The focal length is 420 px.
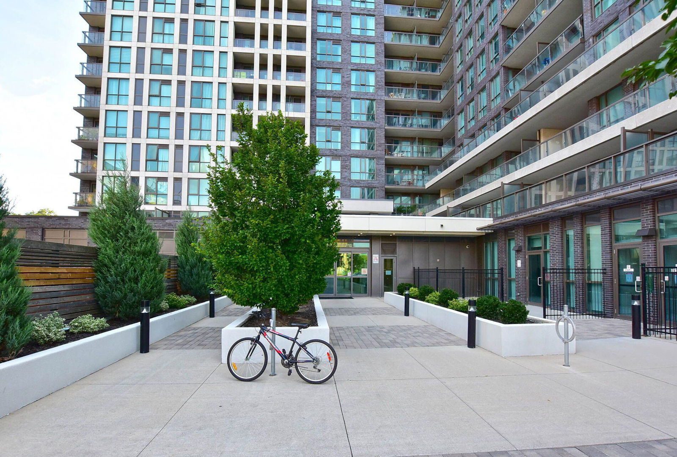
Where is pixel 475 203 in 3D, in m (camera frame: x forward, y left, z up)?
(29.22, -9.58, 1.71)

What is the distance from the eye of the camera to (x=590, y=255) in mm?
14766

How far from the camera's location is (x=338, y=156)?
3631 centimetres

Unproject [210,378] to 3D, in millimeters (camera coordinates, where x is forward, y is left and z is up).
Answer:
(6406, 1952, -2292)

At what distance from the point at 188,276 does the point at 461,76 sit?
28.2m

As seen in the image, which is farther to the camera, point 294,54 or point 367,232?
point 294,54

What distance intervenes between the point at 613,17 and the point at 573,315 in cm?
1227

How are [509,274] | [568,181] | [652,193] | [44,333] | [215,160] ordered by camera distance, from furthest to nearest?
[509,274]
[568,181]
[652,193]
[215,160]
[44,333]

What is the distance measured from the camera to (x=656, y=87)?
43.8ft

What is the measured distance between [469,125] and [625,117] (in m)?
18.3

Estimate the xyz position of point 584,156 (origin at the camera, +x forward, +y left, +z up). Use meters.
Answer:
(17.42, -10.24, 3.01)

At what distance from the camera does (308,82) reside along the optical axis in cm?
3522

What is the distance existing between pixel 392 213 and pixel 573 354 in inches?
1119

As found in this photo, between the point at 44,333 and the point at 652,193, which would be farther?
the point at 652,193

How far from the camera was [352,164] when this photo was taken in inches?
1438

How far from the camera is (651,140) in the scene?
487 inches

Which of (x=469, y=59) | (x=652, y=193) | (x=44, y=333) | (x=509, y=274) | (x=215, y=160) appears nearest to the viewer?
(x=44, y=333)

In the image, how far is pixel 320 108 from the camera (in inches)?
1437

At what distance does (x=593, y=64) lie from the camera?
16219 millimetres

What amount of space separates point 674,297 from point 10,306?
12654 mm

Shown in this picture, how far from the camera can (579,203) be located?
1361 centimetres

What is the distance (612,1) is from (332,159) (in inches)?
892

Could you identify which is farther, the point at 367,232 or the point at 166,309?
the point at 367,232
